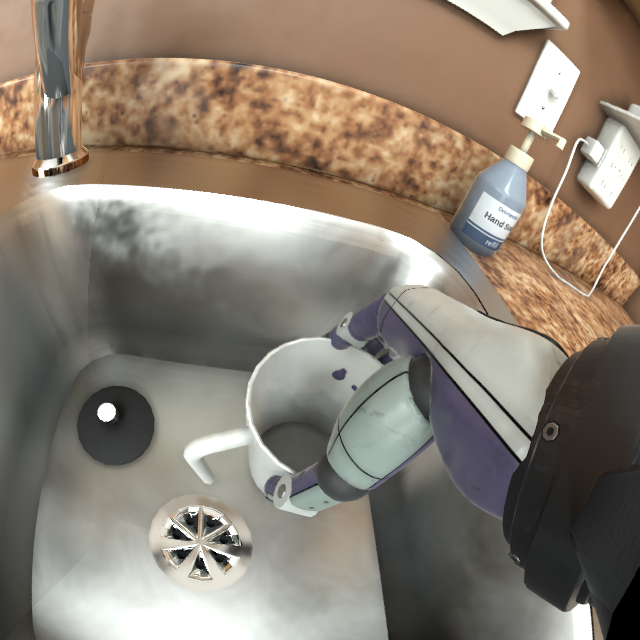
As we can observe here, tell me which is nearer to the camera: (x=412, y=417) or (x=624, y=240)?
(x=412, y=417)

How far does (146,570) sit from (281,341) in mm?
249

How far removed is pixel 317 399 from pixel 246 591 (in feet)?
0.572

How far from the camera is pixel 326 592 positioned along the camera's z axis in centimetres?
17.1

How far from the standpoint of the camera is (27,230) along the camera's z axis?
138 mm

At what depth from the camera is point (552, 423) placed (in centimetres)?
3.8

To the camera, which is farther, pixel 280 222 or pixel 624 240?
pixel 624 240

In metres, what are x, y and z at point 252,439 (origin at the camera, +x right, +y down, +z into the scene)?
(-0.034, 0.059, 0.136)

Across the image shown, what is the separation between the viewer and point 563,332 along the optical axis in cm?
22.3

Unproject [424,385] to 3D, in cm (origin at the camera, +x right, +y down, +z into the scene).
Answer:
(2.9, 1.8, 7.6)

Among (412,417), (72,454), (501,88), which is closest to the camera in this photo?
(412,417)

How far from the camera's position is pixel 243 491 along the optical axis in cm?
21.9

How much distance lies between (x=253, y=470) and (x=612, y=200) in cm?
60.1

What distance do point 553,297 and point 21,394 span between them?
1.803 ft

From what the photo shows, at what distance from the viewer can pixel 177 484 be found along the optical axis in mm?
204

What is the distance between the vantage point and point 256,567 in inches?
6.88

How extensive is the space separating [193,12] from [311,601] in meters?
0.534

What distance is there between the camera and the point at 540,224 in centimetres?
34.2

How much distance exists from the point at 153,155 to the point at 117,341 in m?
0.188

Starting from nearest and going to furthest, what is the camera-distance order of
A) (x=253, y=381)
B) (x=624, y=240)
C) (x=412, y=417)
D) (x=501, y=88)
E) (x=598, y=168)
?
(x=412, y=417), (x=253, y=381), (x=501, y=88), (x=598, y=168), (x=624, y=240)

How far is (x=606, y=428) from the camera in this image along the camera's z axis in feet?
0.088

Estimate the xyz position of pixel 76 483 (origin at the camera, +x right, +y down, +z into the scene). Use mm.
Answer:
(-209, 141, 165)
